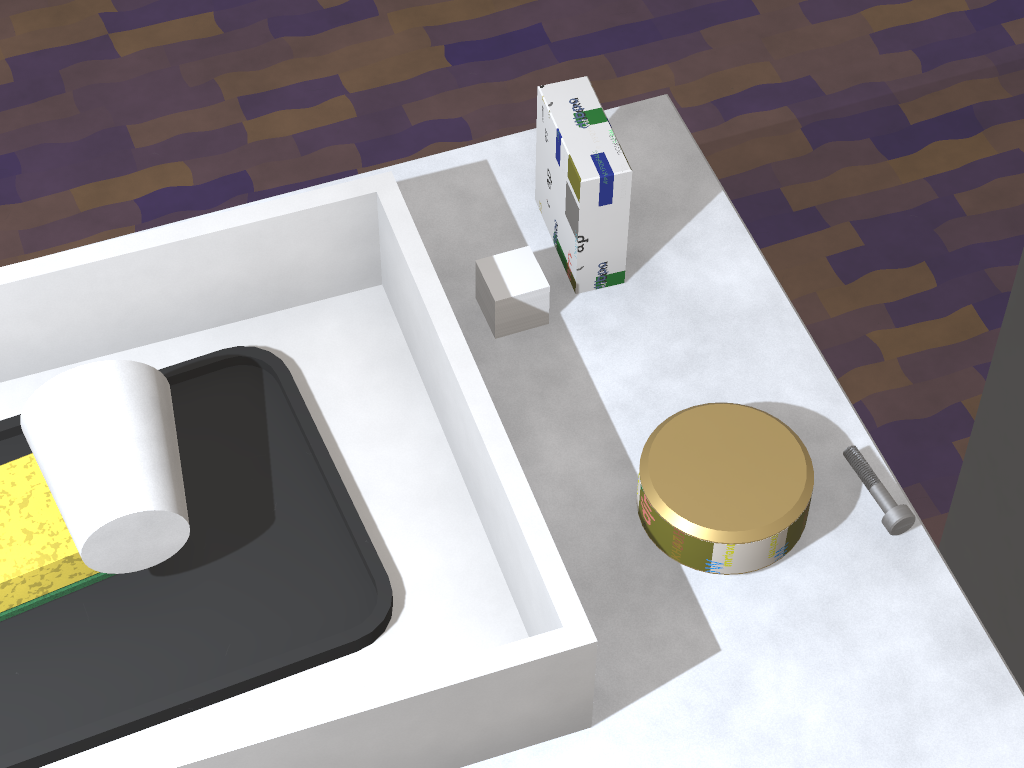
Q1. does the camera sit more than 60 cm from the block at 512,292
Answer yes or no.
A1. yes

Q2. Guess how far the box at 582,184 is from the lens. Answer in cm. Number only.
A2. 110.5

Q3. am i right that the point at 369,69 is further from camera than the bolt at 892,511
Answer yes or no.
A3. yes

Q4. Please verify whether the lens is less than 60 cm from the point at 98,355. Answer yes or no.
A4. no

Q5. The point at 974,492 or the point at 563,664: which one is nearer the camera?
A5. point at 563,664

Q6. What's the camera depth reading for the can at 724,488? Answer in cm. Number only.
A6. 104.9

